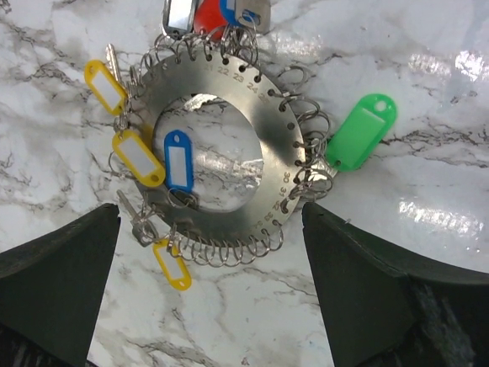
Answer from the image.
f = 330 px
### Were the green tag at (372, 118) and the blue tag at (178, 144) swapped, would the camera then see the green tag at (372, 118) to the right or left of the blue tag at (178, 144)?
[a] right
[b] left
b

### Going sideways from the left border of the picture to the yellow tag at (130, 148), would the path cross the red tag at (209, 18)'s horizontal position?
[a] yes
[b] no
b

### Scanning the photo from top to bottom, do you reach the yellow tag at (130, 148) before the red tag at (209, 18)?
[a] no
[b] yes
a

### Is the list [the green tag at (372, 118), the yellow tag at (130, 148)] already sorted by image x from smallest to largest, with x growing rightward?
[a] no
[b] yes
a

